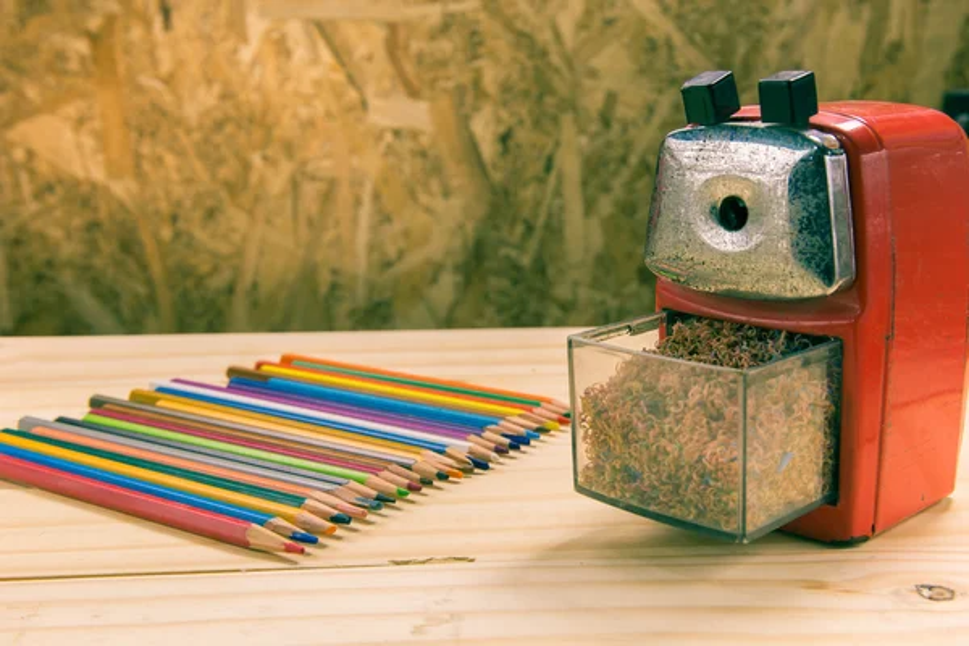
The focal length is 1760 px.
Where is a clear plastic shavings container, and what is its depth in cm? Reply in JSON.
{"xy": [704, 432], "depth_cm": 47.3}
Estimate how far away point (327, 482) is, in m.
0.54
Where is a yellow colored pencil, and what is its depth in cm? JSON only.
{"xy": [398, 393], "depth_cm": 62.9}
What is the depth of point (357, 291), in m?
0.80
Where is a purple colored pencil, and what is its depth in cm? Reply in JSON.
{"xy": [343, 409], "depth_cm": 61.4}
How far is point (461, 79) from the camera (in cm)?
77.4
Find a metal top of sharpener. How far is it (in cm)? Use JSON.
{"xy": [753, 212], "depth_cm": 48.5}
